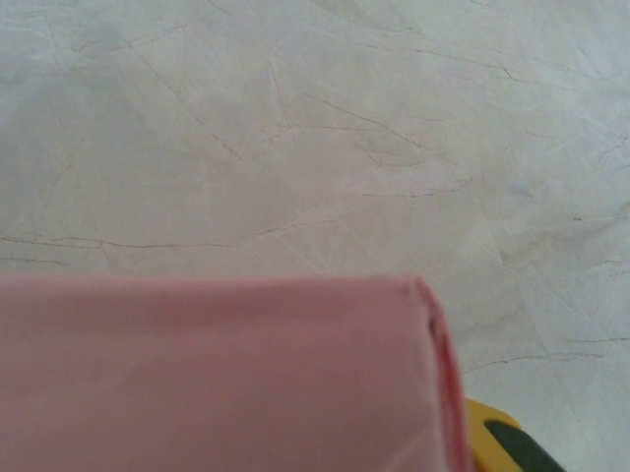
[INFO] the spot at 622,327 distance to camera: 18.1 cm.
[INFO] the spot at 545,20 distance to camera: 20.4 cm.
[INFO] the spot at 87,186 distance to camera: 13.2 cm.
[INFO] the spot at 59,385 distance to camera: 9.7 cm.
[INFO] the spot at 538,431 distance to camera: 16.0 cm.
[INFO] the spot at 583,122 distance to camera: 19.8 cm.
